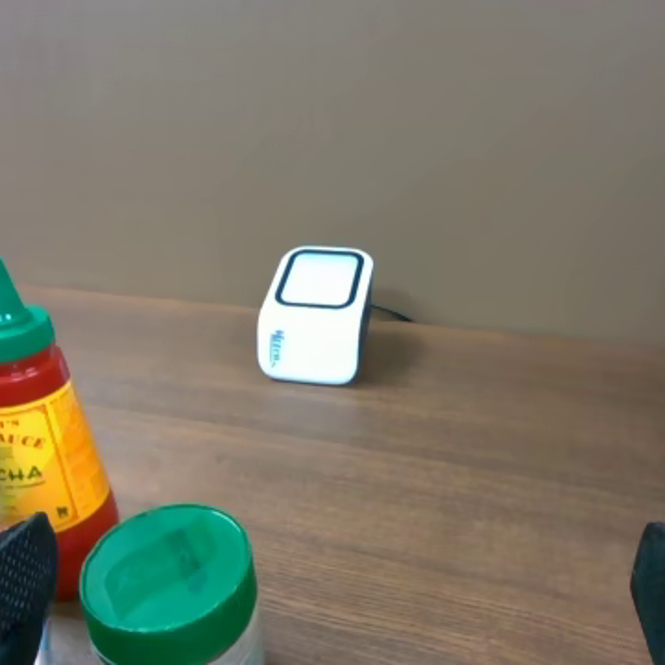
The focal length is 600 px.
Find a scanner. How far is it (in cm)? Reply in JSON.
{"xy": [316, 316], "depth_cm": 51.3}
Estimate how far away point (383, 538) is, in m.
0.357
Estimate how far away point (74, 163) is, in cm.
67.6
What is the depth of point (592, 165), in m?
0.538
